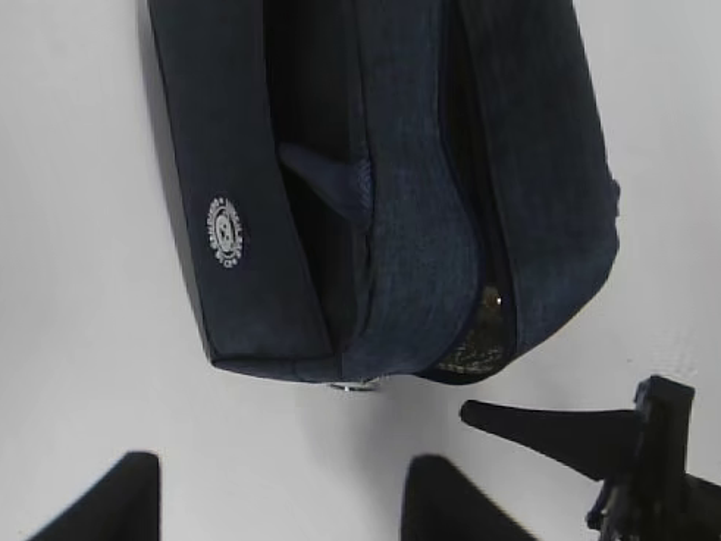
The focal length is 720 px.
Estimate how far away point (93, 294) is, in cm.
40.1
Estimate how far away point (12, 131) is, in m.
0.40
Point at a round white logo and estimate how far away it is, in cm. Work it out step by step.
Position in the image: (223, 224)
Edge pixels: (220, 197), (229, 268)
Apparent size = √((229 - 220)² + (268 - 197)²) = 72 px
Actual size ≈ 3.2 cm
Distance = focal length × actual size / apparent size = 720 × 3.2 / 72 = 32.0 cm
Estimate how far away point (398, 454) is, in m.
0.45
